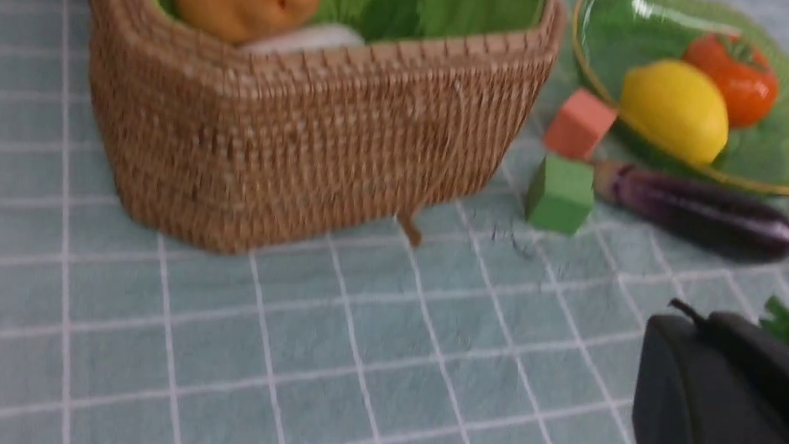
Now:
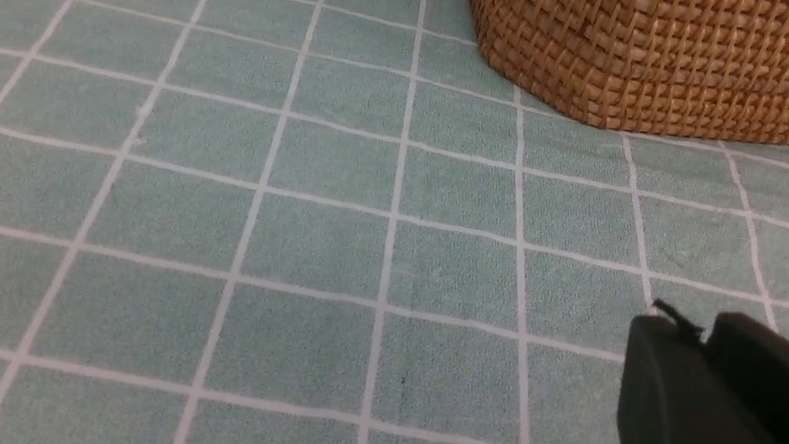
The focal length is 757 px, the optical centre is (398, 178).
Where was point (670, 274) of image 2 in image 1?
[291, 373]
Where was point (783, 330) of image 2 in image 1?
[371, 390]
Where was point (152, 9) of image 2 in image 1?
out of view
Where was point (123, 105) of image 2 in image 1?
out of view
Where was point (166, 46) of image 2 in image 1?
out of view
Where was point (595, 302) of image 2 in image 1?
[234, 420]
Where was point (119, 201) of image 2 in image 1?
out of view
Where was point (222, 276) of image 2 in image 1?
out of view
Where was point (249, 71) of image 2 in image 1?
out of view
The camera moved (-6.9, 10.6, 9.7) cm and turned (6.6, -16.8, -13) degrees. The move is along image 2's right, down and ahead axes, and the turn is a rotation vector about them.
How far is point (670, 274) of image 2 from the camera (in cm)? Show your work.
Same point in image 1: (291, 373)
Lens distortion: small
With the camera's turn undone = (291, 373) rotated by (-6.6, 16.8, 13) degrees = (460, 463)
Shift in x = 460 - 670 = -210 px
Pixels from centre = 460 - 398 = 62 px
Depth = (focal length × move right - pixels from centre × move ahead) / shift = (757 × (-6.9) - 62 × 9.7) / (-210) = (-5223.3 - 601.4) / (-210) = -5824.7 / (-210) = 27.7 cm
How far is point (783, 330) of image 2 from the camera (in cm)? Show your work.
Same point in image 1: (371, 390)
Lens distortion: small
With the camera's turn undone = (371, 390) rotated by (-6.6, 16.8, 13) degrees = (538, 508)
Shift in x = 538 - 783 = -245 px
Pixels from centre = 538 - 398 = 140 px
Depth = (focal length × move right - pixels from centre × move ahead) / shift = (757 × (-6.9) - 140 × 9.7) / (-245) = (-5223.3 - 1358) / (-245) = -6581.3 / (-245) = 26.9 cm
